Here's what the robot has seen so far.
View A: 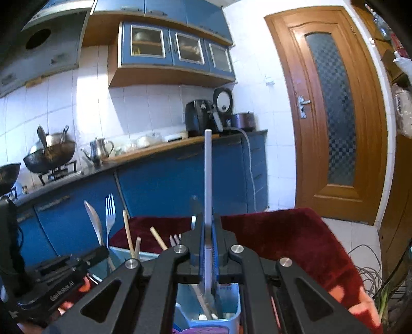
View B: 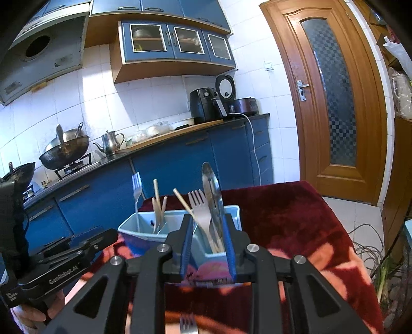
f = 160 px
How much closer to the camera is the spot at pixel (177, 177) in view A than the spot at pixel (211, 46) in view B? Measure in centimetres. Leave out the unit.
29.1
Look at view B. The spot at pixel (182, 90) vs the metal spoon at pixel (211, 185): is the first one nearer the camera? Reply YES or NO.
NO
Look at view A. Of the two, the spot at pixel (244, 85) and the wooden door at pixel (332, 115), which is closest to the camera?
wooden door at pixel (332, 115)
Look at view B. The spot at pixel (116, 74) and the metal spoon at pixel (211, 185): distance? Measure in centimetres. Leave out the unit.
109.3
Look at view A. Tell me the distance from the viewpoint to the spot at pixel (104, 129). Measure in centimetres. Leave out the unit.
87.0
